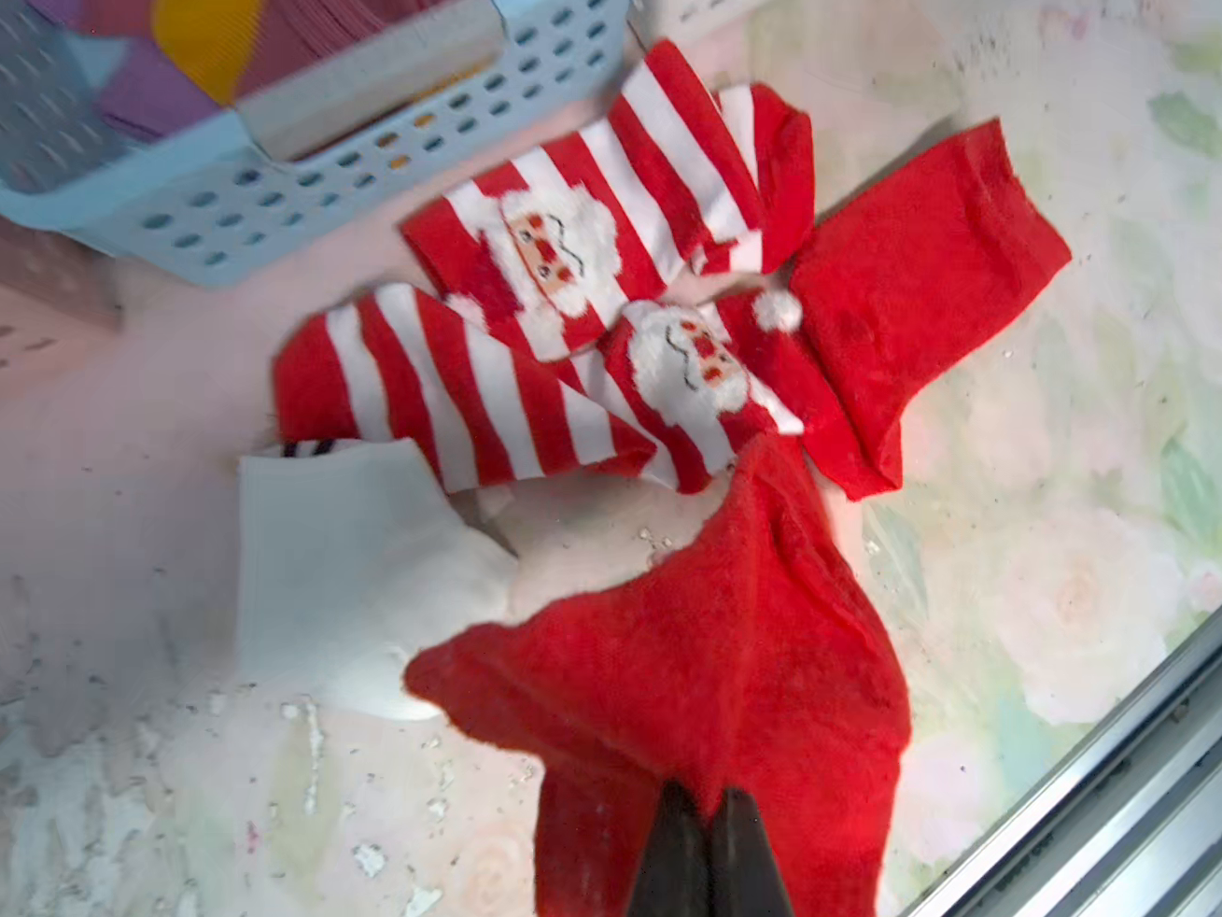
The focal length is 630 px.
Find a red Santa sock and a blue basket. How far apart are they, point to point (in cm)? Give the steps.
Red Santa sock: at (386, 371), depth ≈ 24.4 cm
Blue basket: at (204, 203), depth ≈ 20.2 cm
Offset across the image ≈ 6.1 cm
Depth offset = 24.4 - 20.2 = 4.2 cm
Distance = √(offset across the image² + depth offset²) = √(6.1² + 4.2²) = 7.4 cm
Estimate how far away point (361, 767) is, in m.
0.23
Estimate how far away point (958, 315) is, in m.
0.28
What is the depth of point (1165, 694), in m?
0.29
